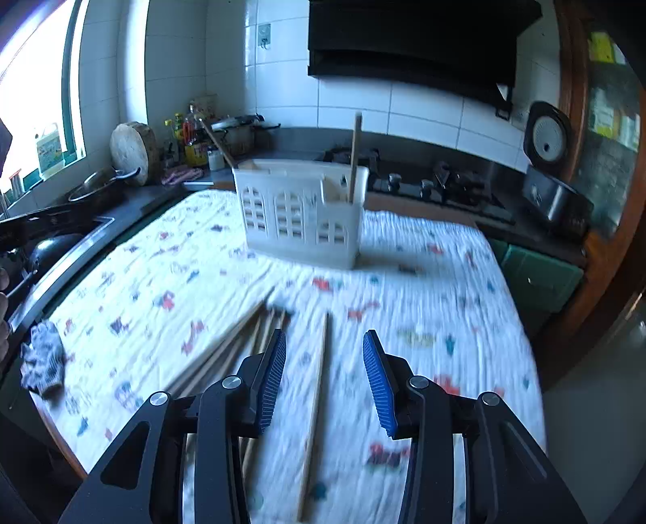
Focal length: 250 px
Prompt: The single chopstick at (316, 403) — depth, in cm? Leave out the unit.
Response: 21.5

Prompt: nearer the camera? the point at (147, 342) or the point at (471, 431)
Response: point at (471, 431)

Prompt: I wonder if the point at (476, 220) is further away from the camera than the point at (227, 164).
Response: No.

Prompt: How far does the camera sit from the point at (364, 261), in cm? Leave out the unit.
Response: 39.3

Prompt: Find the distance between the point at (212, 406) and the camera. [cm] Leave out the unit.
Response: 6.3

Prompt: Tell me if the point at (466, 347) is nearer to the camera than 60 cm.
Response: Yes.

